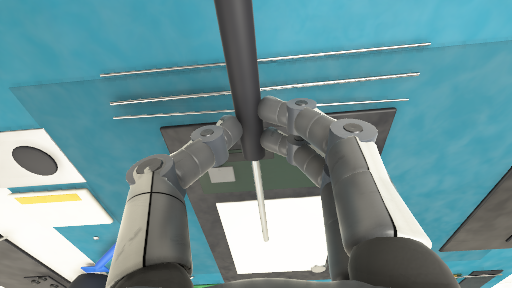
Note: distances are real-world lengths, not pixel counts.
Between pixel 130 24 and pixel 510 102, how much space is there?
23.28 inches

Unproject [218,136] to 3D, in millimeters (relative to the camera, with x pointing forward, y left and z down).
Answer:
(101, 20, -4)

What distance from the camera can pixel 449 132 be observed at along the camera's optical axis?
1.098 feet

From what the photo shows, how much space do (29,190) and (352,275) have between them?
2.101ft

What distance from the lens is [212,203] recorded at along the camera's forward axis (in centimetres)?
42.3

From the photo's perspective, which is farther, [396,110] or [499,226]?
[499,226]

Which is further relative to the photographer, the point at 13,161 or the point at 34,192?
the point at 34,192

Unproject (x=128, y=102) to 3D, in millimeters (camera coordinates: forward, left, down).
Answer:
(286, 197, -64)

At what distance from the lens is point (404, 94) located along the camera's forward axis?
0.295 m

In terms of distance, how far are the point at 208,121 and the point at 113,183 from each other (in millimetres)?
266

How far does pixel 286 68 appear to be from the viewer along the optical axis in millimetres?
272

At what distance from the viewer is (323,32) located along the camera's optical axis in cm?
25.0

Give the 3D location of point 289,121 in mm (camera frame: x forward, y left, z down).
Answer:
(103, -19, -13)

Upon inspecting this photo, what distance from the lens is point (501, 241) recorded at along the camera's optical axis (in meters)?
0.528

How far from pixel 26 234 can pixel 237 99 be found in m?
0.804

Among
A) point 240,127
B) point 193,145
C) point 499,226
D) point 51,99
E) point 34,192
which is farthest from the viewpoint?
point 499,226

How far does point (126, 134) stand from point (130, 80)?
10.3 centimetres

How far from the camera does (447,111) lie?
12.29 inches

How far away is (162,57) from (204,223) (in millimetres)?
379

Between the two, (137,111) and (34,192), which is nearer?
(137,111)

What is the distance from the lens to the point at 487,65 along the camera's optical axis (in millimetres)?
273

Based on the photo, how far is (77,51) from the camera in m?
0.259

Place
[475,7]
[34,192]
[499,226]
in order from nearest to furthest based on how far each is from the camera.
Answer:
[475,7] → [34,192] → [499,226]
